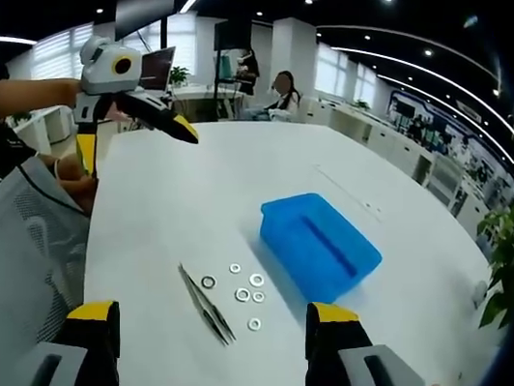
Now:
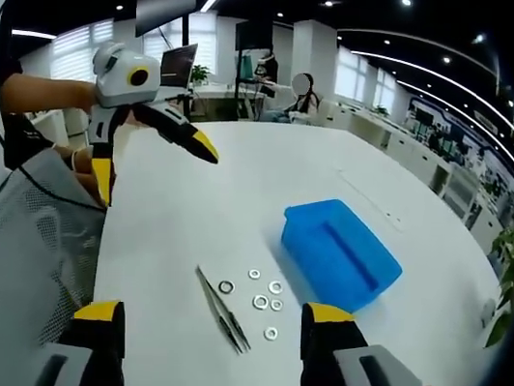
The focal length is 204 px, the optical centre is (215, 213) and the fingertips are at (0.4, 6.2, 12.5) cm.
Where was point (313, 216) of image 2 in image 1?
[290, 210]
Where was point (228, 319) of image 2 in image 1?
[212, 313]
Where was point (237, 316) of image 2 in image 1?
[220, 309]
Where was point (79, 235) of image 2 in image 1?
[66, 242]
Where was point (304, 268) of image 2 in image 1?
[284, 260]
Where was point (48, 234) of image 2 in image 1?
[38, 241]
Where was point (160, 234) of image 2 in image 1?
[143, 235]
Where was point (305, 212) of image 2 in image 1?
[282, 207]
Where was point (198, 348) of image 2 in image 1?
[185, 342]
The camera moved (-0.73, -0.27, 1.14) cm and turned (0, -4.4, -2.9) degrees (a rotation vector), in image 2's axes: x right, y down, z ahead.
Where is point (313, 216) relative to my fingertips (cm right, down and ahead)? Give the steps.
In image 1: (290, 210)
Lens distortion: small
Without the rotation = (290, 210) rotated by (0, 4.4, 2.9) degrees = (308, 214)
Parallax in x = 308 - 313 = -5 px, too small to triangulate
Estimated depth ≈ 29.8 cm
Right of the camera ≈ 15.5 cm
Down from the camera ≈ 0.4 cm
From the fingertips = (right, down, depth) - fingertips = (15.5, 0.4, 29.8) - (0.4, 6.2, 12.5) = (15.1, -5.8, 17.3) cm
Between the fingers? no
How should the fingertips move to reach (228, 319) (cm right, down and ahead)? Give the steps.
In image 1: (212, 313)
Lens distortion: too large to triangulate
Estimated depth ≈ 20.0 cm
Right of the camera ≈ 1.3 cm
Down from the camera ≈ 11.5 cm
From the fingertips = (right, down, depth) - fingertips = (1.3, 11.5, 20.0) - (0.4, 6.2, 12.5) = (0.9, 5.3, 7.5) cm
Between the fingers? no
